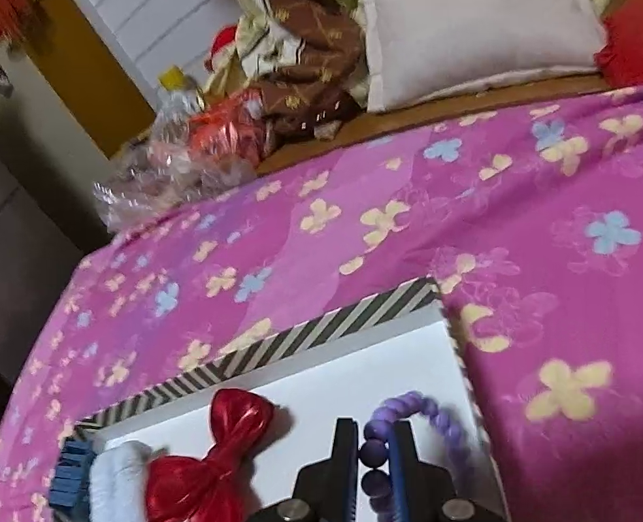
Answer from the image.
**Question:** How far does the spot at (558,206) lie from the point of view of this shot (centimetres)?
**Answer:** 23.5cm

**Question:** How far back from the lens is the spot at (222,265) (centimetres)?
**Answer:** 42.7cm

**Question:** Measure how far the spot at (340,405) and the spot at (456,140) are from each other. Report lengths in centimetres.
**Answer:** 27.8cm

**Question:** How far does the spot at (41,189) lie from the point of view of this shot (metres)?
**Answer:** 1.438m

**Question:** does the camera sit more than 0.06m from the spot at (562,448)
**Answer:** Yes

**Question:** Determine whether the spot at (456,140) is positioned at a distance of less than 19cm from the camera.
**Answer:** No

